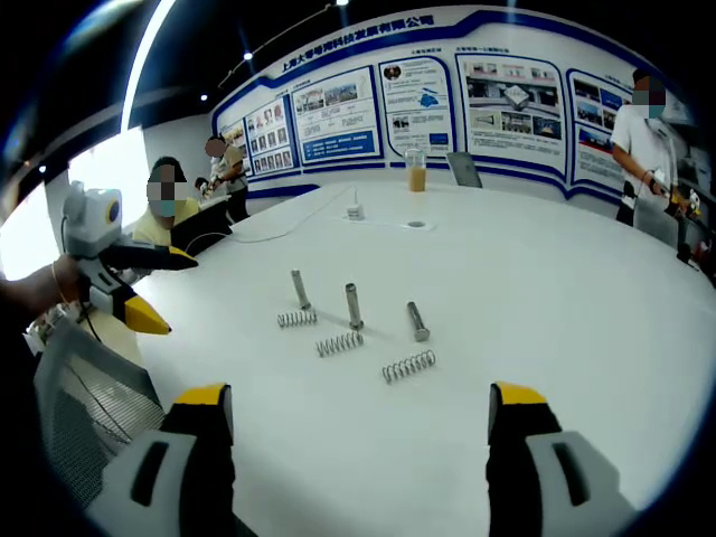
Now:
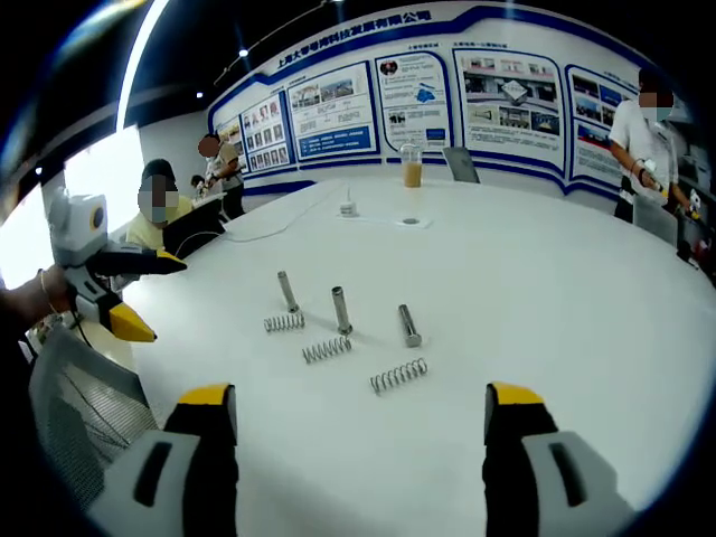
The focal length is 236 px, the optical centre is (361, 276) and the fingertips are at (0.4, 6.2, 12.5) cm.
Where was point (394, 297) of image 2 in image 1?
[402, 293]
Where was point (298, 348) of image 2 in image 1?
[311, 342]
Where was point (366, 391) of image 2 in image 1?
[375, 383]
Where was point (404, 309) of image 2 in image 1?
[412, 306]
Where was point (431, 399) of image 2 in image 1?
[436, 396]
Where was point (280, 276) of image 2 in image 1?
[293, 275]
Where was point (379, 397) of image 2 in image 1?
[388, 390]
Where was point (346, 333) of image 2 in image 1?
[357, 329]
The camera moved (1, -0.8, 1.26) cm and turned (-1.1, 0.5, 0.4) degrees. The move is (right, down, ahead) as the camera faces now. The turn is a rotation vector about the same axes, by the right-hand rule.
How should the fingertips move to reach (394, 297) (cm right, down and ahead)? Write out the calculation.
Same point in image 1: (402, 293)
Lens distortion: small
With the camera's turn undone = (402, 293) rotated by (1.1, -0.5, -0.4) degrees = (400, 288)
Disparity in y = 288 - 297 = -9 px, too small to triangulate
Depth ≈ 31.0 cm
Right of the camera = (x - centre x) × depth / focal length = (394 - 361) × 31.0 / 236 = 4.3 cm
Down from the camera = (y - centre y) × depth / focal length = (297 - 276) × 31.0 / 236 = 2.8 cm
Offset = (right, down, depth) - fingertips = (4.3, 2.8, 31.0) - (0.4, 6.2, 12.5) = (3.9, -3.4, 18.5) cm
Between the fingers? no
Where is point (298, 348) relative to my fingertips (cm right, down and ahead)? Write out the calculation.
Same point in image 1: (311, 342)
Lens distortion: too large to triangulate
Depth ≈ 25.0 cm
Right of the camera ≈ -7.2 cm
Down from the camera ≈ 8.1 cm
Offset = (right, down, depth) - fingertips = (-7.2, 8.1, 25.0) - (0.4, 6.2, 12.5) = (-7.6, 1.9, 12.5) cm
Between the fingers? no
